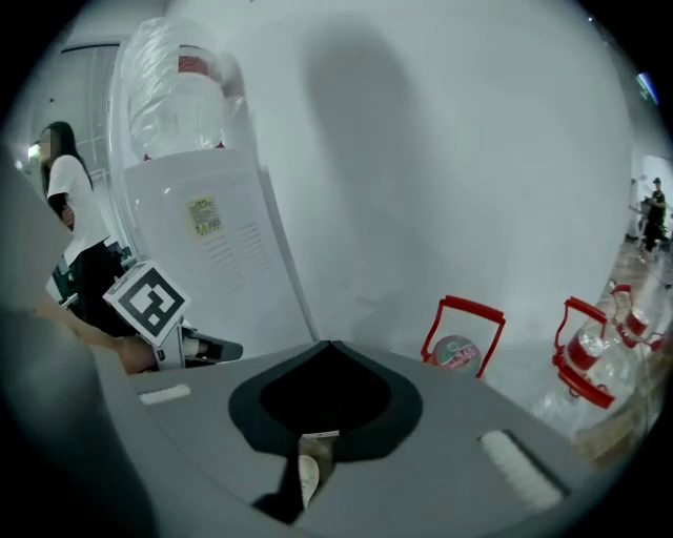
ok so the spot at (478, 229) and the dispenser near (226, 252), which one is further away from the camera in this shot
dispenser near (226, 252)
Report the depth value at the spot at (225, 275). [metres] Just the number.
0.278
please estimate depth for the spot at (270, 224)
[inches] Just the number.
14.4
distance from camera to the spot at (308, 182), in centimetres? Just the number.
31.6
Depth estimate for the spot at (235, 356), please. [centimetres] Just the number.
18.8
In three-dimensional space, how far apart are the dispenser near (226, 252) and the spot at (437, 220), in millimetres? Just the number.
405
